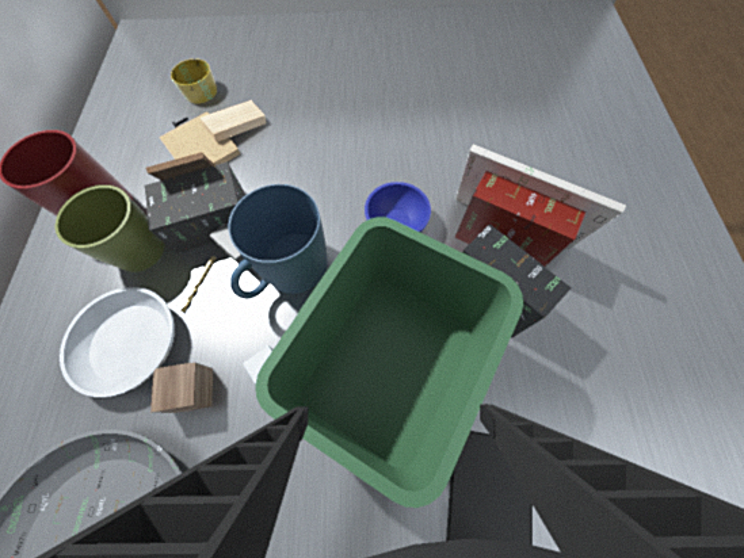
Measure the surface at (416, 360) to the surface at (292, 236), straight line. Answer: 0.220 meters
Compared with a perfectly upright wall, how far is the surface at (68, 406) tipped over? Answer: 90 deg
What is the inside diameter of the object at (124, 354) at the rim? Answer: 0.113 meters
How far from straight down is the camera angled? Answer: 22 deg
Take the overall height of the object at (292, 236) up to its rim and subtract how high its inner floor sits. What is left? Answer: 0.095 meters
